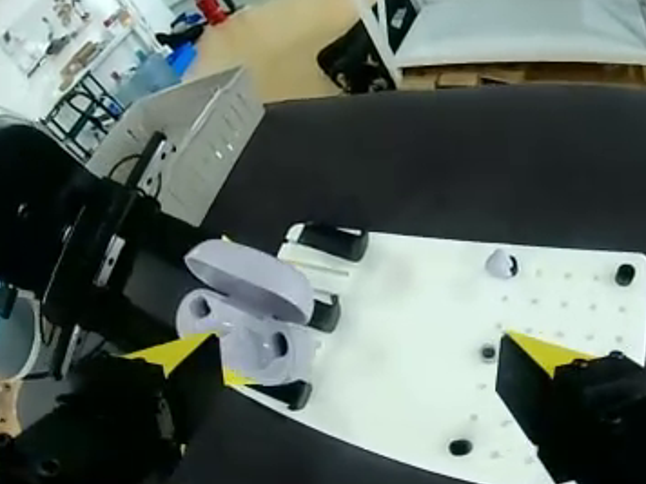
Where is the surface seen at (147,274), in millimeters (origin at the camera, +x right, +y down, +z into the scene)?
(-225, 45, 456)

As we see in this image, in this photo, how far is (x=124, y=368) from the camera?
75 millimetres

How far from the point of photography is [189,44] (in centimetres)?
376.1

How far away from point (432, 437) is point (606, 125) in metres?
0.28

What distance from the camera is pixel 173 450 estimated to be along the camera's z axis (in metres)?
0.07

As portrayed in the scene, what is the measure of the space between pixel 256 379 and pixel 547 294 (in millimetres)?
185

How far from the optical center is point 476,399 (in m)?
0.21

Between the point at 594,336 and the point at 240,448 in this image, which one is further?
the point at 240,448

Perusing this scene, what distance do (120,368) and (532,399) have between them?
0.10m

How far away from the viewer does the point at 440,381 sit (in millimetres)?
224

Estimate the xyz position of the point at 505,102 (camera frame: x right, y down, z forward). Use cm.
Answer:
(17.1, -13.1, 31.6)

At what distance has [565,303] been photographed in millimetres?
204

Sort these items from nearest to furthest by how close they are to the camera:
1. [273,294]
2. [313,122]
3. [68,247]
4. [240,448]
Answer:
[273,294]
[68,247]
[240,448]
[313,122]

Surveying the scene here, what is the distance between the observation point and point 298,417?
0.854 ft

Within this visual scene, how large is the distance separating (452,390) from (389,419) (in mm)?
45

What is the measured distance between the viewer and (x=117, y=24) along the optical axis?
12.045 ft

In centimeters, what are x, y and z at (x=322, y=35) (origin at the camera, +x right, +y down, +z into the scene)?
(-3.7, -141.0, 236.4)

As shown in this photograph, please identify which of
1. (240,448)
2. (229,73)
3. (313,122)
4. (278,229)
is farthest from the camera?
(229,73)

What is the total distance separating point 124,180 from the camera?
0.65 metres

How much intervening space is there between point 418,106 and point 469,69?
1279 millimetres

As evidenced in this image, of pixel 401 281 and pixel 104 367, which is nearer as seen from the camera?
pixel 104 367

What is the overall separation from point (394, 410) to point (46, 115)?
4.24m
